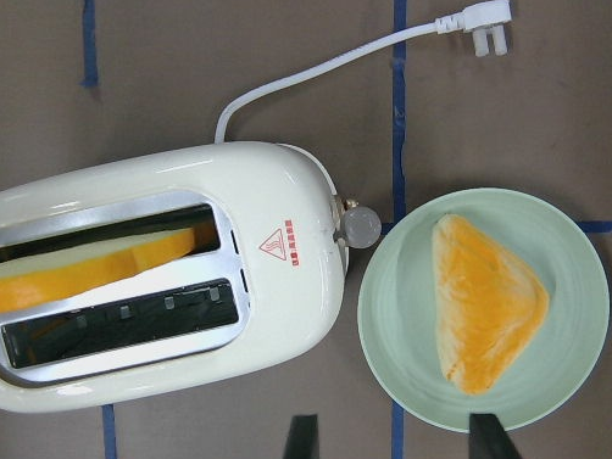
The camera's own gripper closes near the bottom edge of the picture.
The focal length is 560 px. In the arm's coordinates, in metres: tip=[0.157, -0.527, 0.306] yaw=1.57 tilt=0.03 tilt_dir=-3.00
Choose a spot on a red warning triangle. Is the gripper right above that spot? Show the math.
Red warning triangle: pixel (273, 245)
Spot straight below the gripper: (369, 292)
Offset right in the image ≈ -0.054 m
Offset up in the image ≈ 0.049 m
Image right, in the arm's axes = (cos(yaw), sin(yaw)) = (cos(1.57), sin(1.57)) = (0.001, 1.000)
Image up, in the arm's axes = (-sin(yaw), cos(yaw)) = (-1.000, 0.001)
Move = offset right * image right + offset up * image up = -0.054 * (0.001, 1.000) + 0.049 * (-1.000, 0.001) = (-0.049, -0.054) m
Target = tip + move = (0.157, -0.527) + (-0.049, -0.054) = (0.108, -0.581) m
Length of the move = sqrt((-0.049)^2 + (-0.054)^2) = 0.073 m
Lined up (within 0.02 m)? 0.073 >= 0.02, so no
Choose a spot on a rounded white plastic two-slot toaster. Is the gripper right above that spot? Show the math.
Rounded white plastic two-slot toaster: pixel (231, 309)
Spot straight below the gripper: (369, 292)
Offset right in the image ≈ -0.085 m
Offset up in the image ≈ 0.008 m, after correcting for the viewing angle (in raw pixels, the point is below the landing spot)
Image right, in the arm's axes = (cos(yaw), sin(yaw)) = (cos(1.57), sin(1.57)) = (0.001, 1.000)
Image up, in the arm's axes = (-sin(yaw), cos(yaw)) = (-1.000, 0.001)
Move = offset right * image right + offset up * image up = -0.085 * (0.001, 1.000) + 0.008 * (-1.000, 0.001) = (-0.008, -0.085) m
Target = tip + move = (0.157, -0.527) + (-0.008, -0.085) = (0.149, -0.612) m
Length of the move = sqrt((-0.008)^2 + (-0.085)^2) = 0.085 m
Lined up (within 0.02 m)? 0.085 >= 0.02, so no
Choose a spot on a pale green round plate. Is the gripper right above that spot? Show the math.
Pale green round plate: pixel (395, 315)
Spot straight below the gripper: (369, 292)
Offset right in the image ≈ 0.021 m
Offset up in the image ≈ -0.022 m
Image right, in the arm's axes = (cos(yaw), sin(yaw)) = (cos(1.57), sin(1.57)) = (0.001, 1.000)
Image up, in the arm's axes = (-sin(yaw), cos(yaw)) = (-1.000, 0.001)
Move = offset right * image right + offset up * image up = 0.021 * (0.001, 1.000) + (-0.022) * (-1.000, 0.001) = (0.022, 0.021) m
Target = tip + move = (0.157, -0.527) + (0.022, 0.021) = (0.179, -0.506) m
Length of the move = sqrt(0.022^2 + 0.021^2) = 0.030 m
Lined up (within 0.02 m)? 0.030 >= 0.02, so no
